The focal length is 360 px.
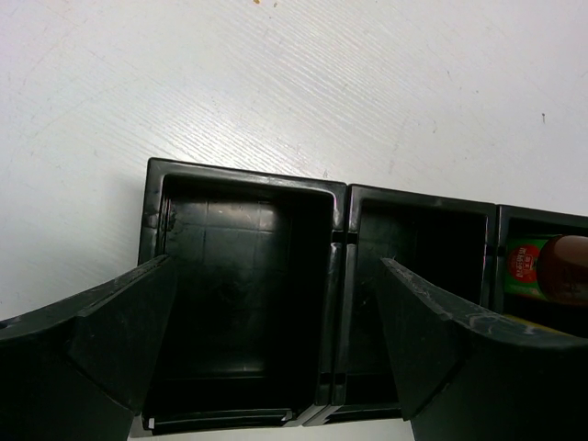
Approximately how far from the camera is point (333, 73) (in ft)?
1.017

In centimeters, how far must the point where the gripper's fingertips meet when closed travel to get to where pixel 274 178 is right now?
7.8

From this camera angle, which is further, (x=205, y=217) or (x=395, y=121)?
(x=395, y=121)

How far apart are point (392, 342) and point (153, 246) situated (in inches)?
5.21

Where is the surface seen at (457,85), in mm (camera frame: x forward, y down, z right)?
(346, -133, 165)

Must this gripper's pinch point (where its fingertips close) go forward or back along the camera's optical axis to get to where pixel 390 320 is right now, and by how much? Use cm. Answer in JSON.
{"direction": "back", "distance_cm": 2.3}

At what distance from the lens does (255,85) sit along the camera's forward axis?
291mm

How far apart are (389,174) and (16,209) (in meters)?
0.291

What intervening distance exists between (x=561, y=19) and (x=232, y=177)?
41.8 centimetres

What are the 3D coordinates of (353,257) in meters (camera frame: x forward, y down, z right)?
(0.228, 0.021, 0.042)

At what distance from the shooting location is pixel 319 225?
0.240 meters

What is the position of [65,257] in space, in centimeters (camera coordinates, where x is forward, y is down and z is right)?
(25.3, 2.4, -15.7)

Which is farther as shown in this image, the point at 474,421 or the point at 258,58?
the point at 258,58

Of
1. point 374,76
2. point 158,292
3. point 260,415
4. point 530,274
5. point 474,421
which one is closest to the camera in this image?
point 474,421

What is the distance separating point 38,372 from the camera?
0.227 ft

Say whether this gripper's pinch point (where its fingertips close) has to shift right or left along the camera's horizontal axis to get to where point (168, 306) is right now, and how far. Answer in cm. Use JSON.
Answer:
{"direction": "left", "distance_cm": 4.1}

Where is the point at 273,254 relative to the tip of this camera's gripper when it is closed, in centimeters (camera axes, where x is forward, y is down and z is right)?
(14.4, 0.8, -0.6)

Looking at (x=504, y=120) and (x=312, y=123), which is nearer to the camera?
(x=312, y=123)

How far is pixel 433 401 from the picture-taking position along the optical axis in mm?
90

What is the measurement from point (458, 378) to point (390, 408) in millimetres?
233

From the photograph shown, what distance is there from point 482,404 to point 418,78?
32.7 cm

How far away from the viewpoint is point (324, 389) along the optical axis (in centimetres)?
22.2

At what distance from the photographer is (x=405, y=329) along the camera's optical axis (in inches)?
4.34

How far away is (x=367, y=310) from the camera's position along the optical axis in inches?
12.43

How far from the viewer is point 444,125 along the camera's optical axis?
0.341 metres

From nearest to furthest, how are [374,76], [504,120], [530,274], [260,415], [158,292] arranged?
[158,292], [260,415], [530,274], [374,76], [504,120]

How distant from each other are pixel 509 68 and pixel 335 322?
0.326 m
